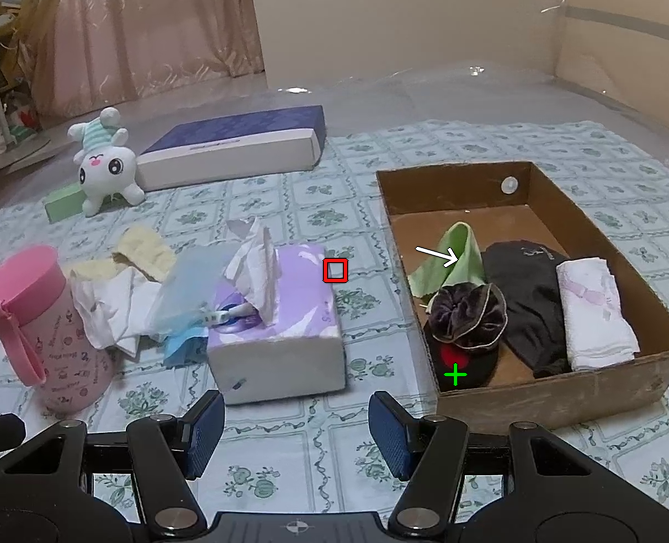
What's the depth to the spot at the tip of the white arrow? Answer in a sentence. It's 15.1 inches away.
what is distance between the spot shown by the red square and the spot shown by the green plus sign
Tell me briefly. Just about 7.5 inches.
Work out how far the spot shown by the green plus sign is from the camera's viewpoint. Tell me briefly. Approximately 12.2 inches.
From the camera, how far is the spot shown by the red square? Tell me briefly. Depth: 17.9 inches.
